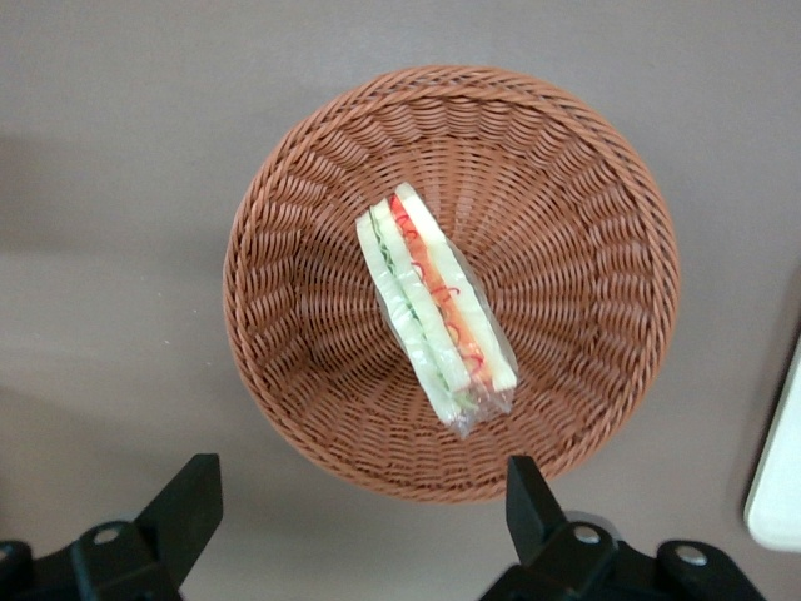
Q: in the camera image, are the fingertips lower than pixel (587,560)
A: no
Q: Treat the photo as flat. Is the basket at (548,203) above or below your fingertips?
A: above
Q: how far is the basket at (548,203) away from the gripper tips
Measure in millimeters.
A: 236 mm
